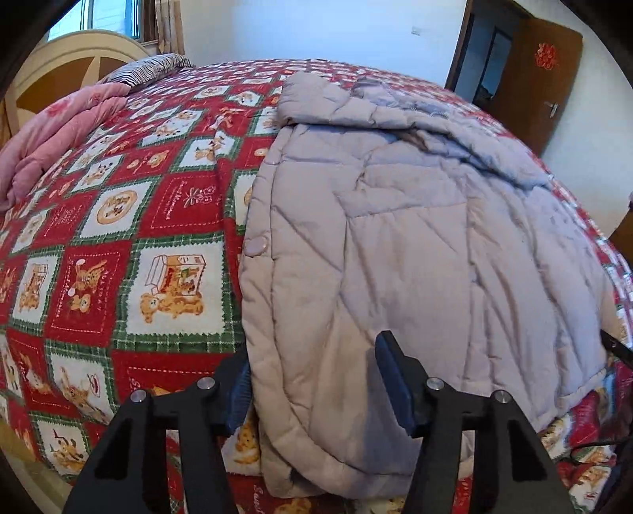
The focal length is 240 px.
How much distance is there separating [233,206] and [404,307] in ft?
0.501

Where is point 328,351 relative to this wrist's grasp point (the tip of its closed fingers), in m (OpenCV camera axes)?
(0.005, 0.003, -0.018)

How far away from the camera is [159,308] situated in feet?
0.436

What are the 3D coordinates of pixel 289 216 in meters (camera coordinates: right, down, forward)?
(-0.019, -0.035, 0.151)

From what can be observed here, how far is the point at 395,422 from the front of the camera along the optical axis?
9.7cm

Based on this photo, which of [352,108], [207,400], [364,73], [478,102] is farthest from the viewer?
[478,102]

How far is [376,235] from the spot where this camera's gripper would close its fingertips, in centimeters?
7.1

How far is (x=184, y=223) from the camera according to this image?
6.89 inches

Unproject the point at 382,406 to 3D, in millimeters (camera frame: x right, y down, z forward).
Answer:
(31, 64, 102)

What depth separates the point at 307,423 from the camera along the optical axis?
0.314 feet

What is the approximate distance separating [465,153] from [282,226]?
24.3cm

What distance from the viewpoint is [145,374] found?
0.108 meters

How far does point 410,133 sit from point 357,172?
0.115m

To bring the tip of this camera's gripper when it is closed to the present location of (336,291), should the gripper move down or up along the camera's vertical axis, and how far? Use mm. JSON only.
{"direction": "up", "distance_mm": 25}

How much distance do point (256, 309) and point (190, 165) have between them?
20.7 centimetres

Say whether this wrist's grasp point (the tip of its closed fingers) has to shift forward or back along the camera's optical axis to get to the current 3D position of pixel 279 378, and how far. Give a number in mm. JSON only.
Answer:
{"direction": "back", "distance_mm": 28}

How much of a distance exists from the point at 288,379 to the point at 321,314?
0.035 m

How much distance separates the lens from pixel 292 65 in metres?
0.745

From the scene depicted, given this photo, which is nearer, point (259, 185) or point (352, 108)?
point (259, 185)

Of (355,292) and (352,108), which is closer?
(355,292)

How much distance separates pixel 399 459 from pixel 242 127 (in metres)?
0.393

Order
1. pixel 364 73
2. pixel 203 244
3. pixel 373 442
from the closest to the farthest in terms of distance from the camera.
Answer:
pixel 373 442 < pixel 203 244 < pixel 364 73

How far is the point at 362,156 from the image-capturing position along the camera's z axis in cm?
20.4

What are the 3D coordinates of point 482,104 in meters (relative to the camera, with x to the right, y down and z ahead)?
(2.715, -2.800, 2.617)

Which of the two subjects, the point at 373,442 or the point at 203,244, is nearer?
the point at 373,442

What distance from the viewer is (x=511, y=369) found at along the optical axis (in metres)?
0.117

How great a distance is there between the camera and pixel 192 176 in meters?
0.212
